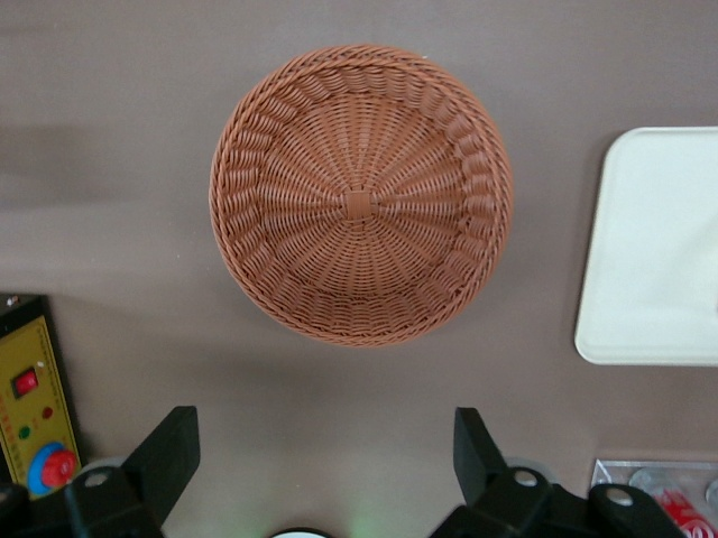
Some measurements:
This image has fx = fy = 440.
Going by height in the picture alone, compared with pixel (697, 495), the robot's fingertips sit higher.
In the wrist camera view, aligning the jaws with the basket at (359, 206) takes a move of 0.4 inches right and 2.9 inches up.
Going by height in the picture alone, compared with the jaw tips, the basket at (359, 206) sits higher.
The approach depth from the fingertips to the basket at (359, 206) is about 12.4 inches.
